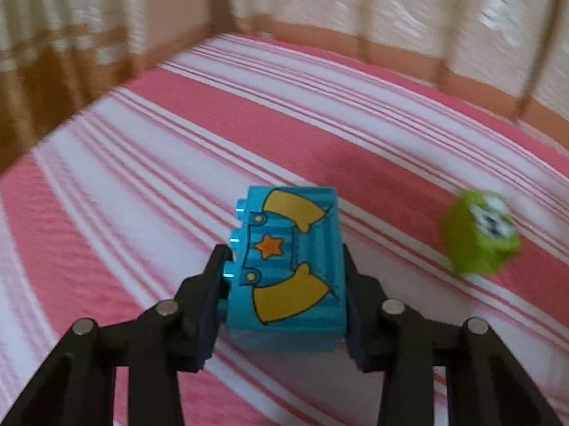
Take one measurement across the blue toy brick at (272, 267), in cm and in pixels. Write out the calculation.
Real span ≈ 4.2 cm
Edges: (223, 267), (344, 269)
Span in pixels = sqrt((344 - 223)^2 + (269 - 267)^2) = 121 px
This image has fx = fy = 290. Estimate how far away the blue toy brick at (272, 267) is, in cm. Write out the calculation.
Distance = focal length * real span / span in pixels = 290 * 4.2 / 121 = 10.1 cm
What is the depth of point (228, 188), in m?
0.179
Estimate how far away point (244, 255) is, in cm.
10.1
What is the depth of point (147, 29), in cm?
27.5
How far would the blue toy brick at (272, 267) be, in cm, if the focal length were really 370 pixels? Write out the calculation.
Distance = focal length * real span / span in pixels = 370 * 4.2 / 121 = 12.8 cm
